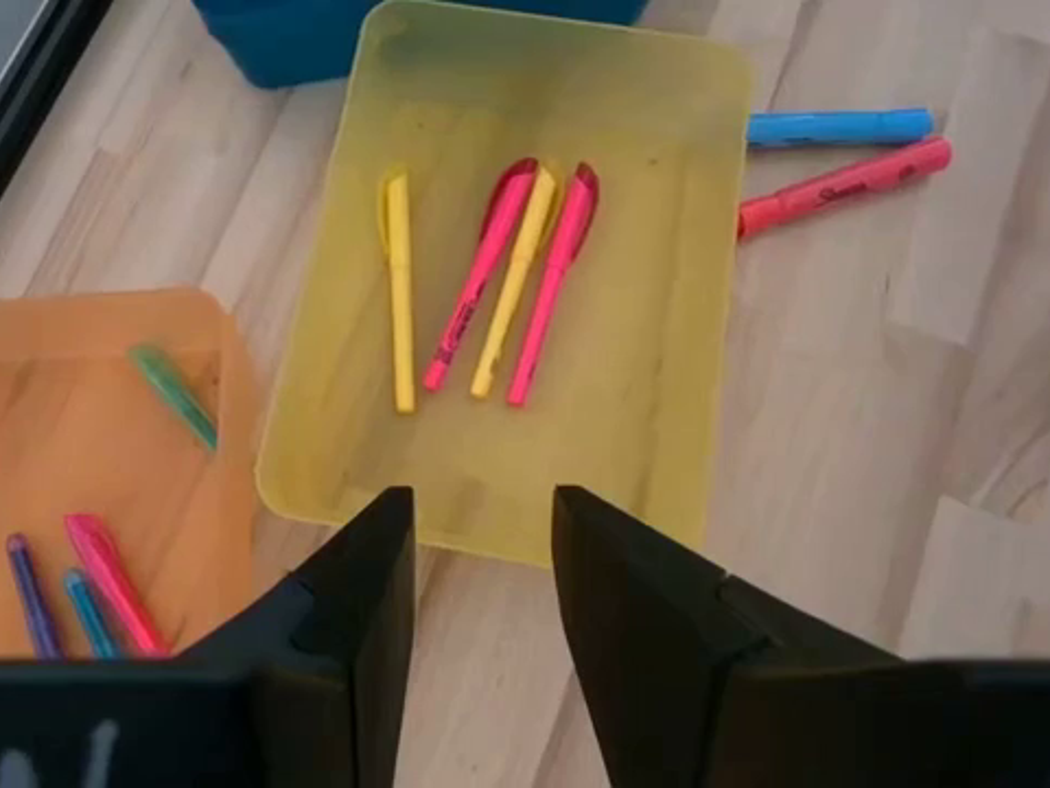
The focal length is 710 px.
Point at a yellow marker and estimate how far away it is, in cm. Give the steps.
Location: (397, 239)
Opposite edges: (393, 171), (399, 412)
Span in pixels = √((399 − 393)² + (412 − 171)²) = 241 px
Real span ≈ 13.4 cm
Distance from the camera = focal length × real span / span in pixels = 710 × 13.4 / 241 = 39.5 cm
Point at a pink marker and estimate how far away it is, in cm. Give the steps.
Location: (580, 206)
Opposite edges: (514, 404), (592, 170)
Span in pixels = √((592 − 514)² + (404 − 170)²) = 247 px
Real span ≈ 13.5 cm
Distance from the camera = focal length × real span / span in pixels = 710 × 13.5 / 247 = 38.8 cm
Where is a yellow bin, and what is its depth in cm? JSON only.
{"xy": [488, 88], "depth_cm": 40.2}
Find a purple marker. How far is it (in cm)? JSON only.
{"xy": [27, 581], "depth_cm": 34.9}
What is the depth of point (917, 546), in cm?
34.3
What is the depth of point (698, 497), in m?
0.31
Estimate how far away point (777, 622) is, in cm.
6.4
